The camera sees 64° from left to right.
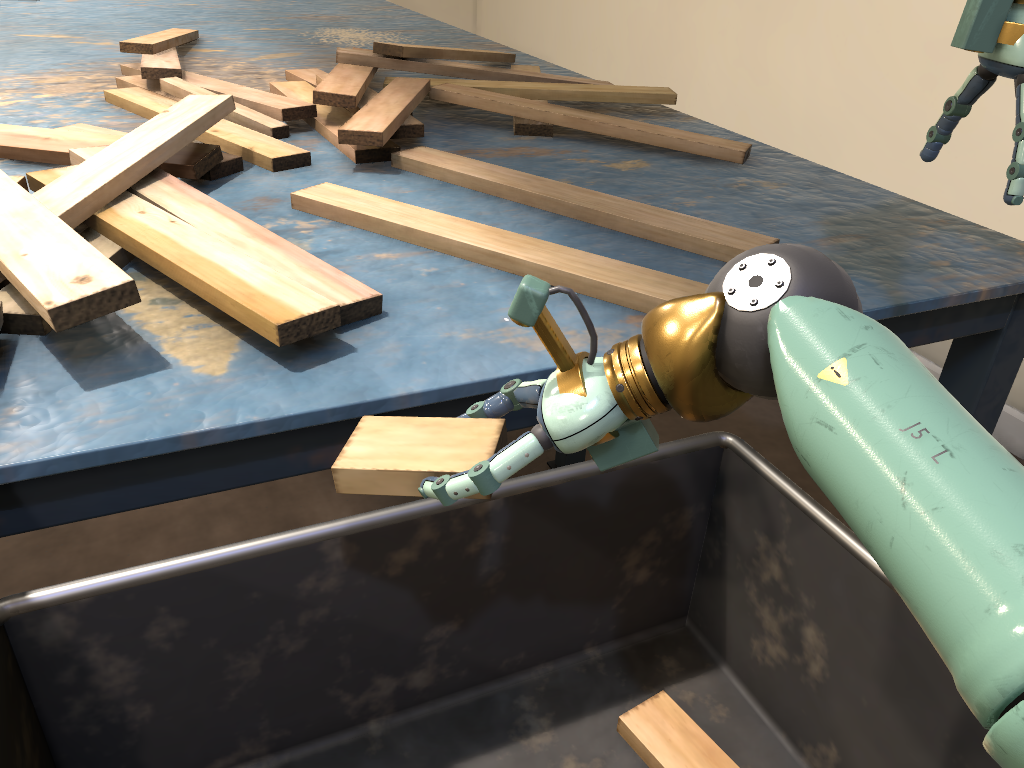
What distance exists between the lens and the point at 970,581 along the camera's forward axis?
0.799 ft

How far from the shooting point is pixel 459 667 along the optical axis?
61.4 centimetres

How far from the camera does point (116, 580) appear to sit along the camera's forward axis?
45.8 cm

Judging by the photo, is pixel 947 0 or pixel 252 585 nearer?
pixel 252 585

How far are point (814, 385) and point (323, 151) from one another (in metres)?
0.828

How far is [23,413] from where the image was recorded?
475mm

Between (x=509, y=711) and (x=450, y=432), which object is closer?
(x=450, y=432)

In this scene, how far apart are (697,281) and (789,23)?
2048 mm

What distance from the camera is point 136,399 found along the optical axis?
494mm

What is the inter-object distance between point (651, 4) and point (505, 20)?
130.5 cm

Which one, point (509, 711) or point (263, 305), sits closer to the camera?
point (263, 305)

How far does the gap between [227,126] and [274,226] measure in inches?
13.18

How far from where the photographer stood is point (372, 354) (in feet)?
1.828

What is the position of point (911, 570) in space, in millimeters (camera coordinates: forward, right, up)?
(262, 128, -60)

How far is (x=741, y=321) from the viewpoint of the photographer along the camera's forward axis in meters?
0.329

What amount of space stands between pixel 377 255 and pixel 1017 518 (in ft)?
1.839

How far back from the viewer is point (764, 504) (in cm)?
58.6

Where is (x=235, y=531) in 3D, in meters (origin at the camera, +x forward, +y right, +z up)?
(1.585, -0.535, -0.286)

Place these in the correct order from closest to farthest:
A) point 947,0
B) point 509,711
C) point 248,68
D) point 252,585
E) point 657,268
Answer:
point 252,585 < point 509,711 < point 657,268 < point 248,68 < point 947,0

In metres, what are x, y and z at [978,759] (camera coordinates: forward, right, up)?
(0.453, 0.258, -0.208)

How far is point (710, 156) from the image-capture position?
3.432ft

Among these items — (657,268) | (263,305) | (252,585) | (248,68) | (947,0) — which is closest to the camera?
(252,585)

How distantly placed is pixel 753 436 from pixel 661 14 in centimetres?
173.6
